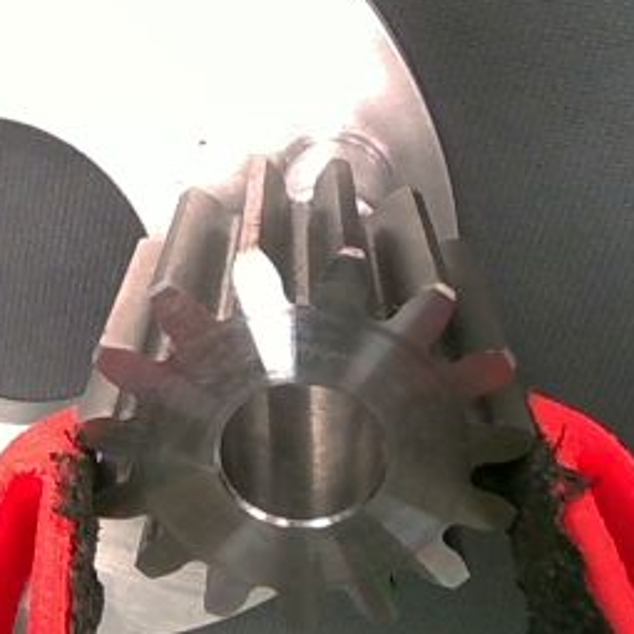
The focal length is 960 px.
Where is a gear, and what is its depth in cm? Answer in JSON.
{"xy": [297, 401], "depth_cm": 8.6}
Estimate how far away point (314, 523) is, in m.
0.09
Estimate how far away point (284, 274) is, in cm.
8.4
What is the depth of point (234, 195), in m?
0.14
